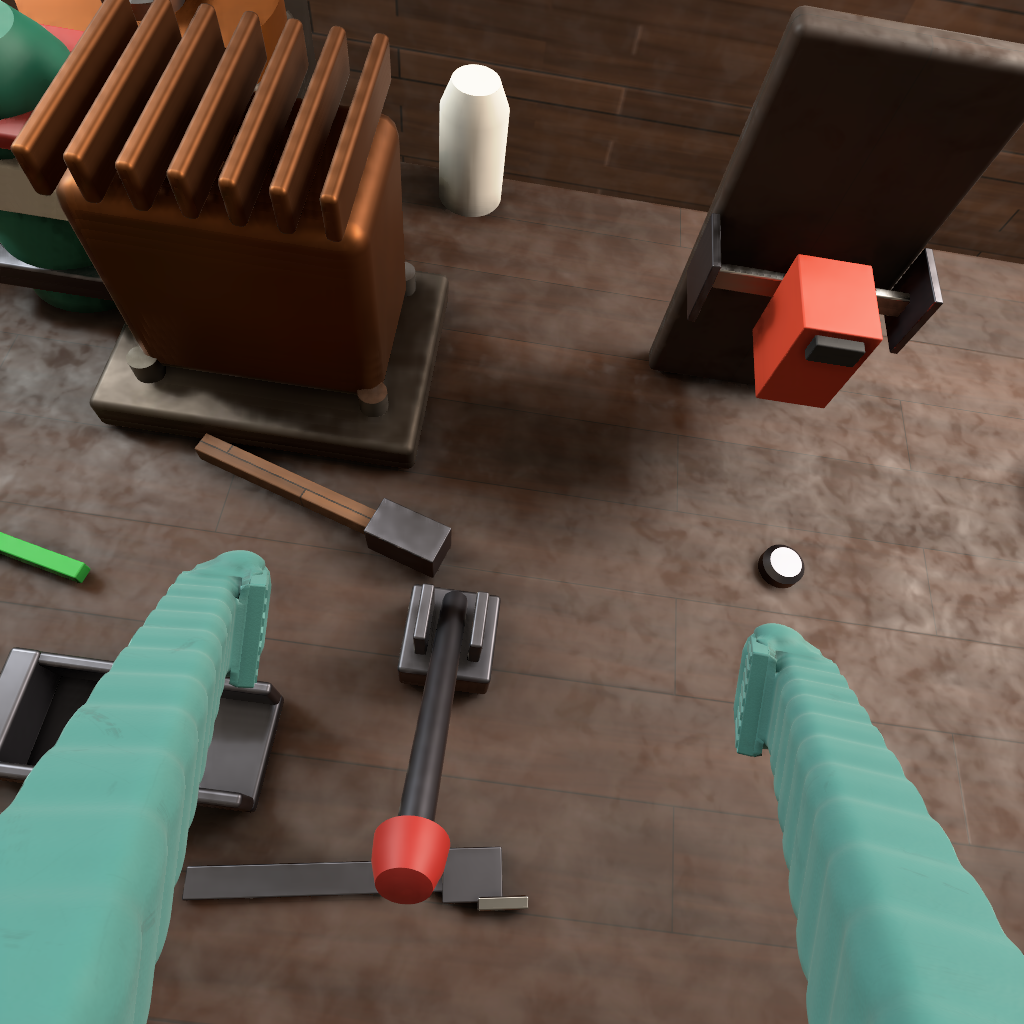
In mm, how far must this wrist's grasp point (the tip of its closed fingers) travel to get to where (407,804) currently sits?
302

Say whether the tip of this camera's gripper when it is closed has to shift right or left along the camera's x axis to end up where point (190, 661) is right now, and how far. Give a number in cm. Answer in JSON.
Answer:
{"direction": "left", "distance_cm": 7.1}

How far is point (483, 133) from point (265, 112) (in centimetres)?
44.0

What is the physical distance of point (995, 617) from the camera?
0.92m

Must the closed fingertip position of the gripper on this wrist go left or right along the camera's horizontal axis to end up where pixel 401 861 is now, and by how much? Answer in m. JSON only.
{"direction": "left", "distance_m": 0.072}

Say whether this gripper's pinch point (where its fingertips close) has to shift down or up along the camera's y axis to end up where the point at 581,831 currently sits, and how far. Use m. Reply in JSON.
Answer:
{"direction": "down", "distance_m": 0.284}

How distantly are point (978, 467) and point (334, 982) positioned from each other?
103.2cm

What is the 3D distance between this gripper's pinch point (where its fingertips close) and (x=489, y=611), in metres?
0.50

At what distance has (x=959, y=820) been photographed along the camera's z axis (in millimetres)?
805

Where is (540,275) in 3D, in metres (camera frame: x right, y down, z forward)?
(0.044, -0.362, 1.100)

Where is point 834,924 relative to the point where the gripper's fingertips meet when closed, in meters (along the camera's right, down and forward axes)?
(0.053, 0.010, -0.187)

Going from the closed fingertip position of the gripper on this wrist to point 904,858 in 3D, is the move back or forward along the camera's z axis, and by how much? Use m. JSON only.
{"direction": "back", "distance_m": 0.180}

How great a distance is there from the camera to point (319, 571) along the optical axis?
0.86 metres

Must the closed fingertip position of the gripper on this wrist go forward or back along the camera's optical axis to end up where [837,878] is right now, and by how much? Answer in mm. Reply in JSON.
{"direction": "back", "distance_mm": 183}

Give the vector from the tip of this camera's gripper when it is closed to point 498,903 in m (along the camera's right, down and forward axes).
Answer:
(-0.010, 0.331, 0.410)

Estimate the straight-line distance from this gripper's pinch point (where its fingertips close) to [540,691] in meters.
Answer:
0.55

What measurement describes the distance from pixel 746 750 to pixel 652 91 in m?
1.50

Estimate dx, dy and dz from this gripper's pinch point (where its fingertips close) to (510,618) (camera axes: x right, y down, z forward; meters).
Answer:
(0.001, 0.072, 0.558)

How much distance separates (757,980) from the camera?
2.352 feet

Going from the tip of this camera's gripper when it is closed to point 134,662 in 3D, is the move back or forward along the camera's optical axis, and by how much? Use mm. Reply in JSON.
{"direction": "back", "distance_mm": 136}
